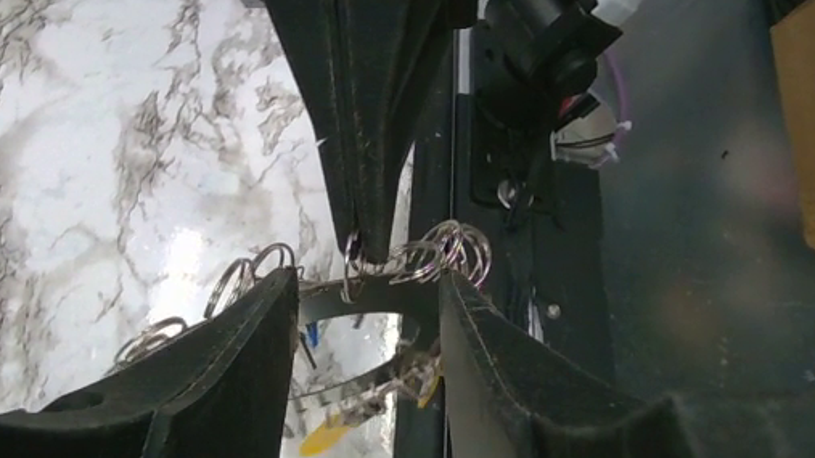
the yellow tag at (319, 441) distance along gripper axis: 2.1 inches
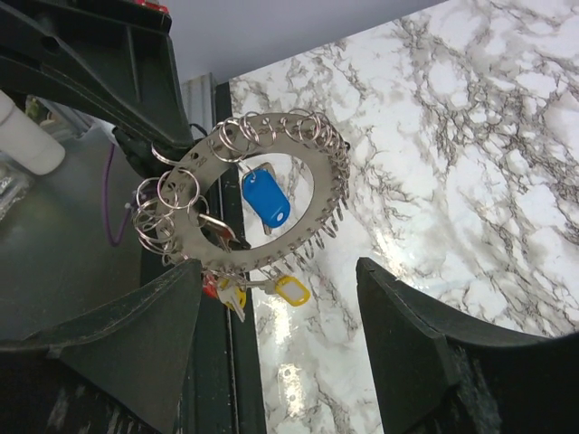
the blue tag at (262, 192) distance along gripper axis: 3.0 inches
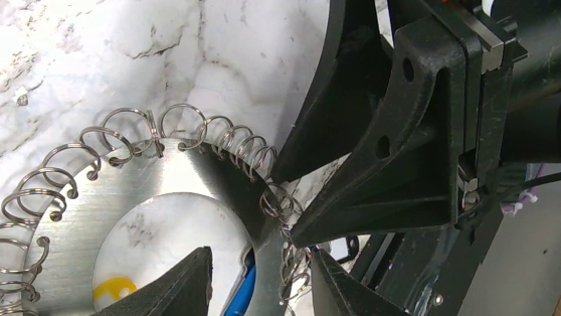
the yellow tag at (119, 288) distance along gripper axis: 0.4 inches
